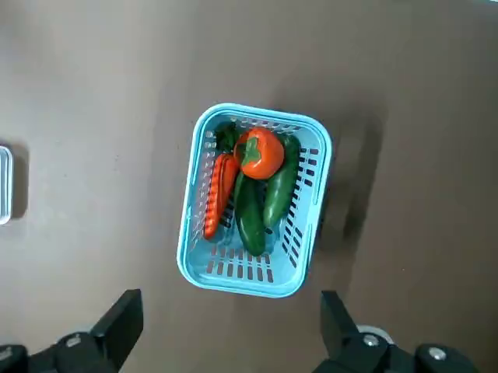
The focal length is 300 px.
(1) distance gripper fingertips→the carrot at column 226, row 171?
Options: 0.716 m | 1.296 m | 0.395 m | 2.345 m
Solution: 0.395 m
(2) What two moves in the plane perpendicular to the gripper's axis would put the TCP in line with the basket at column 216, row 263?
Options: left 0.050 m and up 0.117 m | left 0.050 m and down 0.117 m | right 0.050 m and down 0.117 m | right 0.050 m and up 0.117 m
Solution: left 0.050 m and down 0.117 m
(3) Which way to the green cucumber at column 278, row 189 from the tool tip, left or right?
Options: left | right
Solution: right
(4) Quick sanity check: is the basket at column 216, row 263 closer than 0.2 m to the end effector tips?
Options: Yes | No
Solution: No
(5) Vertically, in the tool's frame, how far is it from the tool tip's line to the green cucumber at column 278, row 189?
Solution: up 0.004 m
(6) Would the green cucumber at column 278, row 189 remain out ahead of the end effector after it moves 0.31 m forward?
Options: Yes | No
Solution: Yes
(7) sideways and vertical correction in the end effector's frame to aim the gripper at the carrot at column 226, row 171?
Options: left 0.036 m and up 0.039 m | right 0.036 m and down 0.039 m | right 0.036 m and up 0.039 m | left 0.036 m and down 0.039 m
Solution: left 0.036 m and up 0.039 m
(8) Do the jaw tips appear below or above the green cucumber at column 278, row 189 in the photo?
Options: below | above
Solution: below
